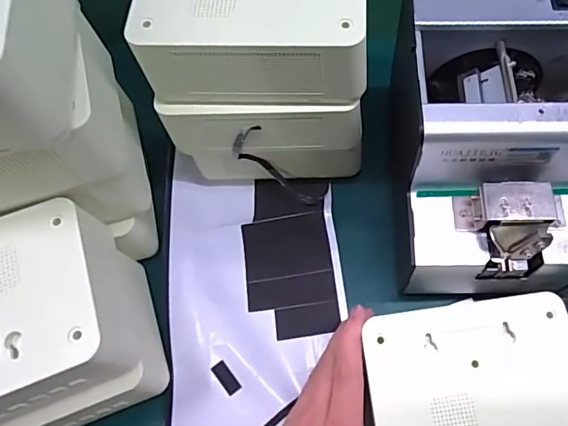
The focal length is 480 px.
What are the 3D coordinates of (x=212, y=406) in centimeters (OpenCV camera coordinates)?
(-4.7, 13.5, 35.0)

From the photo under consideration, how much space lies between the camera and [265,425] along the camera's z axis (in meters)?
0.347

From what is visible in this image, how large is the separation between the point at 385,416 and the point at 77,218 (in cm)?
22.1

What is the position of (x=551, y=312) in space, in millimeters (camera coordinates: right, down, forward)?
(180, 67, 304)

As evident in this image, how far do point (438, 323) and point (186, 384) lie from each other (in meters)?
0.183

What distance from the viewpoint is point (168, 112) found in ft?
1.079

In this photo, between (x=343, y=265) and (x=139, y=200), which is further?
(x=343, y=265)

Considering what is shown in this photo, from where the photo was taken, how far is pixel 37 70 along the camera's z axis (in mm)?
234

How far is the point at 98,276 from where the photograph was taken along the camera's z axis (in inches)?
11.77

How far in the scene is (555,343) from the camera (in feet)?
0.972

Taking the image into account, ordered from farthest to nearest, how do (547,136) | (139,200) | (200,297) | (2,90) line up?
(200,297) > (139,200) > (547,136) > (2,90)

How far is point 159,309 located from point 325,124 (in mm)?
189

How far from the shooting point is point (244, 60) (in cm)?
27.8

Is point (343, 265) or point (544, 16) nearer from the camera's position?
point (544, 16)

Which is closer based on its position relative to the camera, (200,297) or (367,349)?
(367,349)

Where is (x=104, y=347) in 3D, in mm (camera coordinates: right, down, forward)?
(-96, 73, 281)

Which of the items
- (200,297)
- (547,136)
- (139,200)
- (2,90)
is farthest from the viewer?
(200,297)

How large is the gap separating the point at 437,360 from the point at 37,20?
291mm

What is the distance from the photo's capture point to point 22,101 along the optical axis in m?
0.227

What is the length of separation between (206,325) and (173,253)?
6.2 centimetres

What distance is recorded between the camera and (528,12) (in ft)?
0.948

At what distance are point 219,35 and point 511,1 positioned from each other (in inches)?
7.50

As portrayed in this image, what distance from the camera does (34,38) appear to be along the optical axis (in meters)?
0.234
